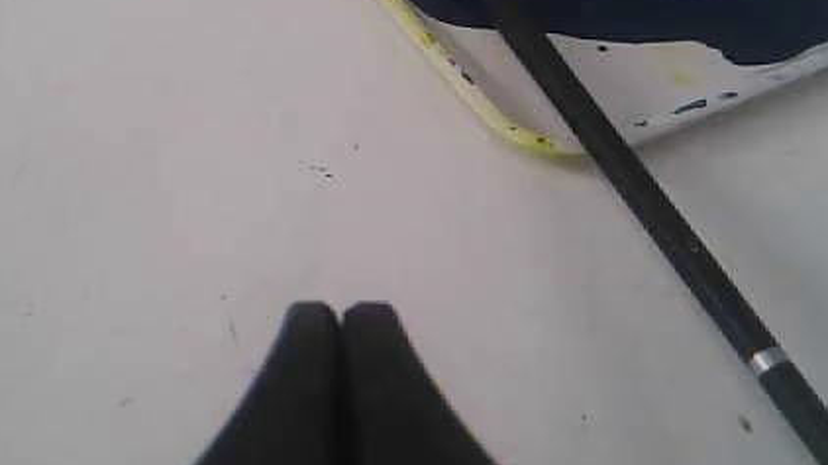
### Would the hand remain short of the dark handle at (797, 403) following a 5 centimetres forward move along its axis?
yep

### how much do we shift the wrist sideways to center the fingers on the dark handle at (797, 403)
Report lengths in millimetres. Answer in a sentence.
The left/right displacement of the dark handle at (797, 403) relative to the tool tip is 107 millimetres right.

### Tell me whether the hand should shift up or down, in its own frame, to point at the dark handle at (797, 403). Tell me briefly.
Go down.

